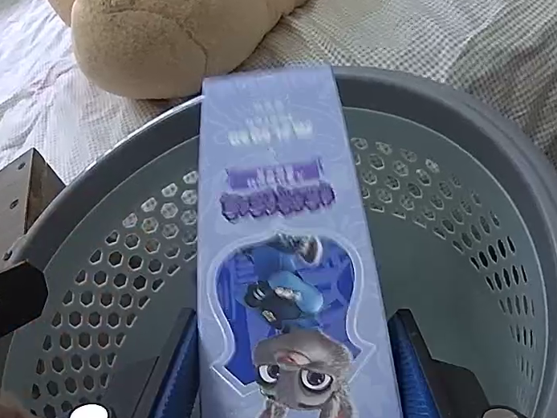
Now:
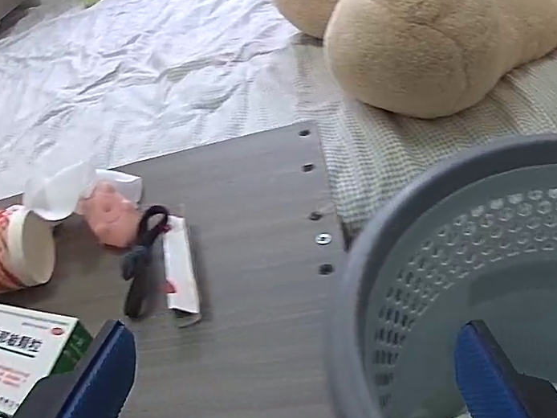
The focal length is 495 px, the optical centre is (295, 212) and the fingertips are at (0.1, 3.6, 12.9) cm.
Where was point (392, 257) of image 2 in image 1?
[51, 282]
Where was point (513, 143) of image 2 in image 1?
[185, 109]
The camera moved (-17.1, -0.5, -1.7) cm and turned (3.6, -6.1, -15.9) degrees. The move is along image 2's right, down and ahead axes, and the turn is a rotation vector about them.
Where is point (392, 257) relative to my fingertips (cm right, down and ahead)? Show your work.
In image 1: (51, 282)
Lens distortion: too large to triangulate
Depth: about 26.6 cm
Right of the camera = (x - centre x) * depth / focal length = (392 - 295) * 26.6 / 495 = 5.2 cm
Down from the camera = (y - centre y) * depth / focal length = (257 - 212) * 26.6 / 495 = 2.4 cm
Offset = (right, down, depth) - fingertips = (5.2, 2.4, 26.6) - (0.1, 3.6, 12.9) = (5.1, -1.2, 13.7) cm
Would closing now pinch that exact spot? no
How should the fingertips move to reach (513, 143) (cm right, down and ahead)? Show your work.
In image 1: (185, 109)
Lens distortion: too large to triangulate
Depth: about 28.7 cm
Right of the camera: about 13.7 cm
Down from the camera: about -4.3 cm
Offset = (right, down, depth) - fingertips = (13.7, -4.3, 28.7) - (0.1, 3.6, 12.9) = (13.6, -7.9, 15.8) cm
Would closing now pinch that exact spot? no
